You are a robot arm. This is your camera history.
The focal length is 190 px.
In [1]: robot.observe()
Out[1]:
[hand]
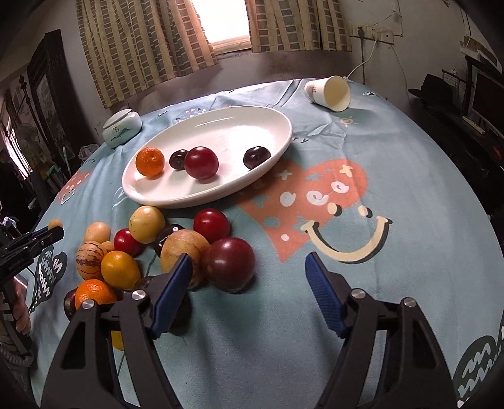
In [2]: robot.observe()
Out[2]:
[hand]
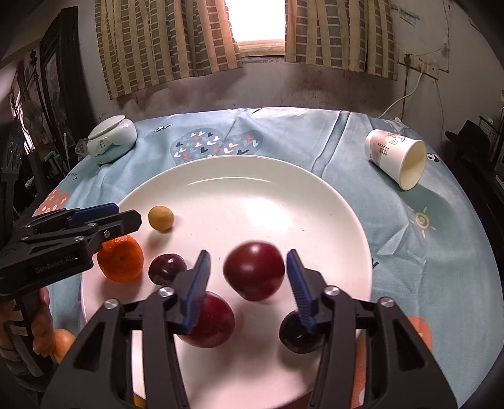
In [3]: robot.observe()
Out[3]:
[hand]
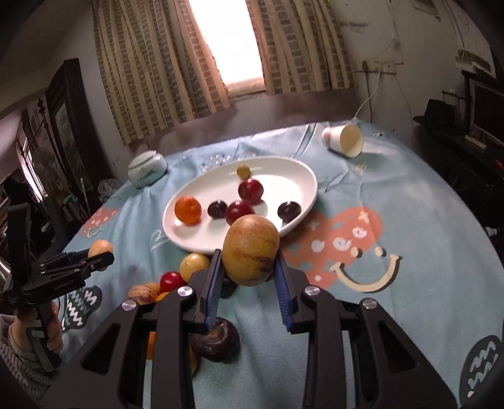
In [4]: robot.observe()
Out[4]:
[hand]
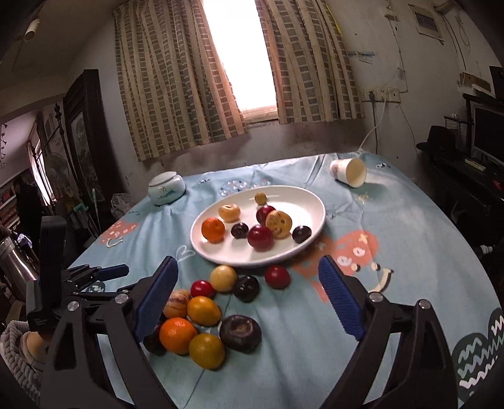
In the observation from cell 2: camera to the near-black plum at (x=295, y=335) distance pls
Somewhere near 0.094 metres.
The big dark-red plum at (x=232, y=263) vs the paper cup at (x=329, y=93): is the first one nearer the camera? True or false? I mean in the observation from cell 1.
True
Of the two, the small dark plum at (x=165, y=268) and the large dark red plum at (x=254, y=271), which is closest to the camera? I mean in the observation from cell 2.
The large dark red plum is nearer the lens.
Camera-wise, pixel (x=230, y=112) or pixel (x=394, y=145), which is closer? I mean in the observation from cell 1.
Should be pixel (x=394, y=145).
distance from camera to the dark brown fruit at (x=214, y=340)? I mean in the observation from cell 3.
The camera is 0.133 metres from the dark brown fruit at (x=214, y=340).
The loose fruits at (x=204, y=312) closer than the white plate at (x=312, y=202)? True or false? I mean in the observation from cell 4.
True
